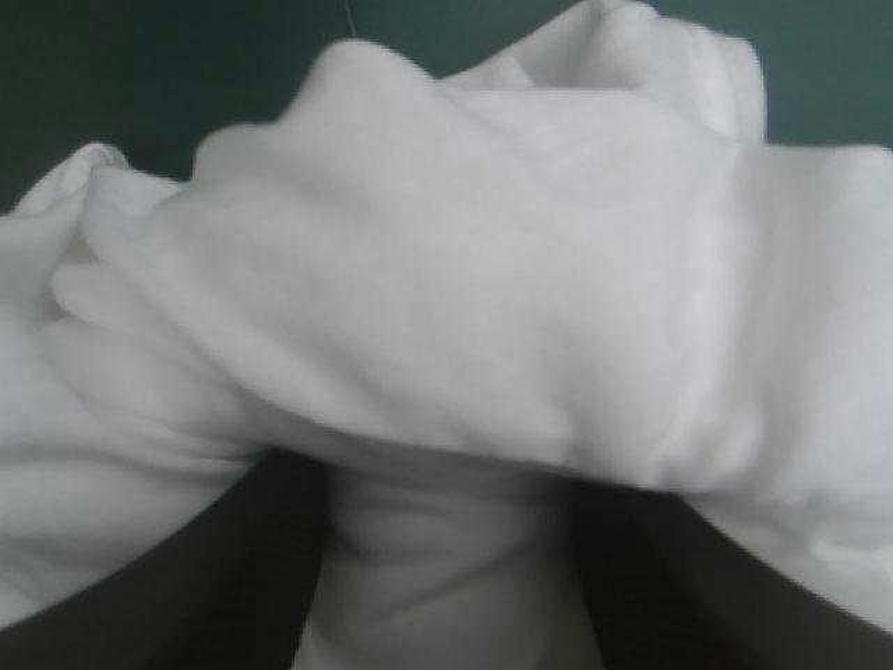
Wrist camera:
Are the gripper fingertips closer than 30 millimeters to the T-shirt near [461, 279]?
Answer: no
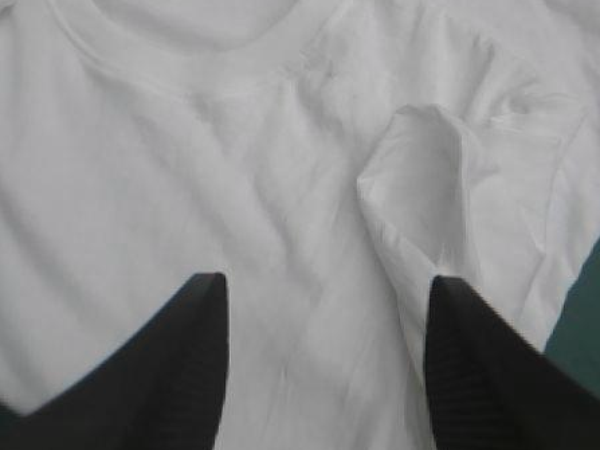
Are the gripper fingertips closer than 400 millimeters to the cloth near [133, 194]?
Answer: yes
